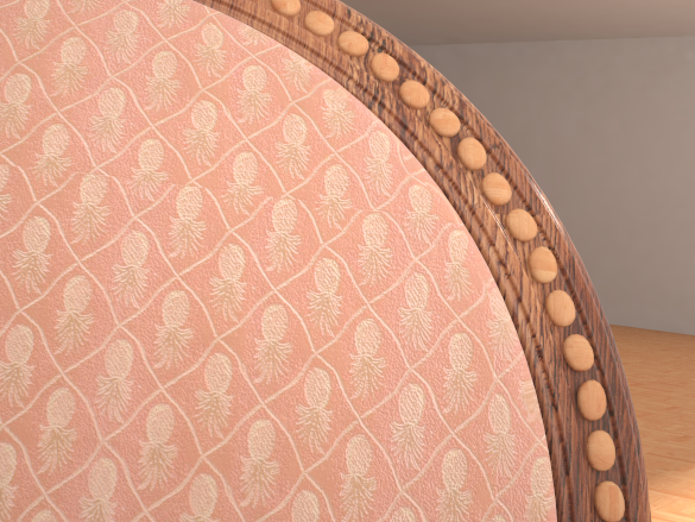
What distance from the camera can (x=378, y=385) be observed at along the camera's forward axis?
0.28 m

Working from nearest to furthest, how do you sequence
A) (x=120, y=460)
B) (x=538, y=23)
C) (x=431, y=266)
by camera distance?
(x=120, y=460), (x=431, y=266), (x=538, y=23)

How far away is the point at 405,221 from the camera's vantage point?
296mm

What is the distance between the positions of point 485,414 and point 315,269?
0.20 ft

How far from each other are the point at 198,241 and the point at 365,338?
0.05m

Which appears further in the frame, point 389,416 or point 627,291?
point 627,291

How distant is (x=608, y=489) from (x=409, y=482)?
0.06 meters

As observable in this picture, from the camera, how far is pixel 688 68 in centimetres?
1434

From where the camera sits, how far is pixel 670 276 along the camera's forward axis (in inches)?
567

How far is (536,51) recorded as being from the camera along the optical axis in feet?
51.2

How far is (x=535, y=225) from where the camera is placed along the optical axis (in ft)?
1.03

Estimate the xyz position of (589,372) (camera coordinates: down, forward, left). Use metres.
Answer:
(0.03, 0.31, -0.07)

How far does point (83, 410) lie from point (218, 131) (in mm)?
84

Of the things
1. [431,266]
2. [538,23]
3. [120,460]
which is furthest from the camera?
[538,23]

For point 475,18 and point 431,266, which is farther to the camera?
point 475,18

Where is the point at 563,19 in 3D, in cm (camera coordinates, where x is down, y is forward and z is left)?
(-321, 1401, -287)

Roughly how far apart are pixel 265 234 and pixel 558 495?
109 millimetres

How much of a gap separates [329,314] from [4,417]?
0.29 ft

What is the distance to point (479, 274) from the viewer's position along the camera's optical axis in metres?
0.30

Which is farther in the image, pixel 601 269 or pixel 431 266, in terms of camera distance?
pixel 601 269

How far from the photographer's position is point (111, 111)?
29 cm

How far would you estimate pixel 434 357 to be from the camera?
0.94ft

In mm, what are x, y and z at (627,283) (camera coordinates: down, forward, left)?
(305, 14719, -3857)
